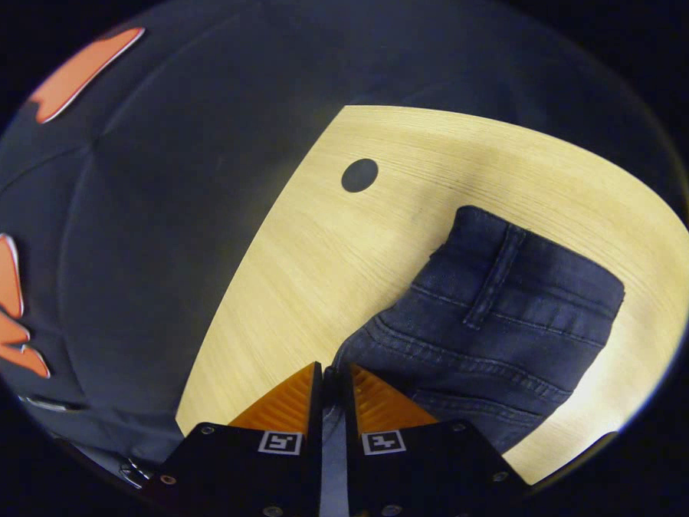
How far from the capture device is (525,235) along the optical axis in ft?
0.51

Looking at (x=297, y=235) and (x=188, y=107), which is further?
(x=297, y=235)

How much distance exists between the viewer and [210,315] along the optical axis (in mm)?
424

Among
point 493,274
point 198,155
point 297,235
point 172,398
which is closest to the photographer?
point 493,274

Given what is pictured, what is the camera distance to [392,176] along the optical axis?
0.28 m

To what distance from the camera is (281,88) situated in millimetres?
270

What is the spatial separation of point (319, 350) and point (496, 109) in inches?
22.61

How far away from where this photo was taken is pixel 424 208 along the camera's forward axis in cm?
24.5

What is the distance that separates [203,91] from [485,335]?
15.72 inches

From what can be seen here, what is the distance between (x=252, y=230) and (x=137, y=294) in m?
0.23

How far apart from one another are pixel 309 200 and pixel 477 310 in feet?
0.95

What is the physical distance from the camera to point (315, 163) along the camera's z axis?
0.38 m

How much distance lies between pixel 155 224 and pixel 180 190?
63 millimetres

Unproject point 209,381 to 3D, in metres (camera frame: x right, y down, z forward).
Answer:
(-0.289, 0.305, 0.412)

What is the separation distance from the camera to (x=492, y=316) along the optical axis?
146mm

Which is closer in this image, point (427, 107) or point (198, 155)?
point (198, 155)

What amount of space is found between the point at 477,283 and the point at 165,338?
502 mm

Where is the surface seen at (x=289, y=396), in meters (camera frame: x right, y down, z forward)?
(-0.025, 0.074, 0.097)

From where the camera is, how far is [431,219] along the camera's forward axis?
0.777 feet

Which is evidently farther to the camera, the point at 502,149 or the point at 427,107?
the point at 427,107

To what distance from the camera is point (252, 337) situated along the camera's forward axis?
1.163 feet

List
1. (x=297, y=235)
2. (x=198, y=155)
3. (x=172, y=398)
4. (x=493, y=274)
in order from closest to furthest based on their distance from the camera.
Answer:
(x=493, y=274) < (x=198, y=155) < (x=297, y=235) < (x=172, y=398)

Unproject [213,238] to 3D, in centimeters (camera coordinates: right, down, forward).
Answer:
(-20.5, -3.6, 34.6)
